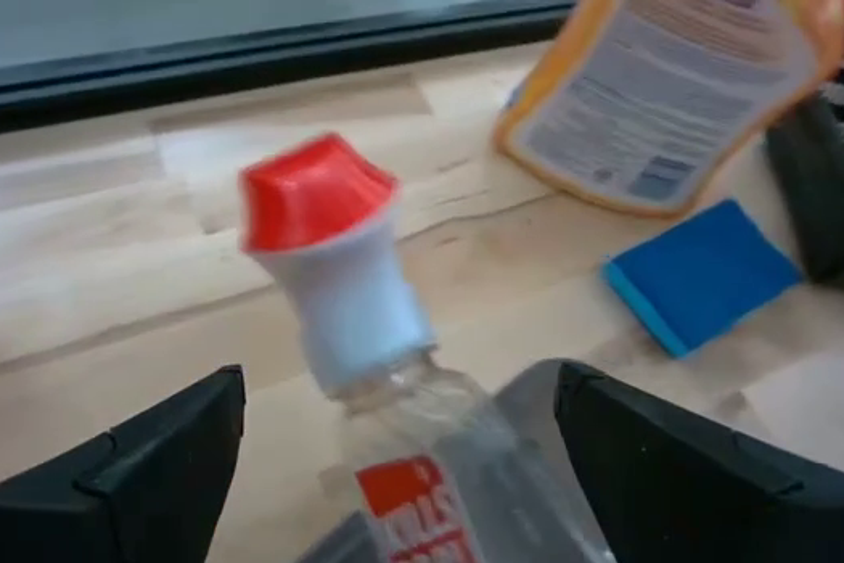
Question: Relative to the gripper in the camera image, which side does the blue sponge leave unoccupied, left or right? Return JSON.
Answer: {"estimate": "left"}

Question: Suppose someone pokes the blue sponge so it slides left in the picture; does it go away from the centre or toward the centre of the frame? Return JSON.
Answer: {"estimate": "toward the centre"}

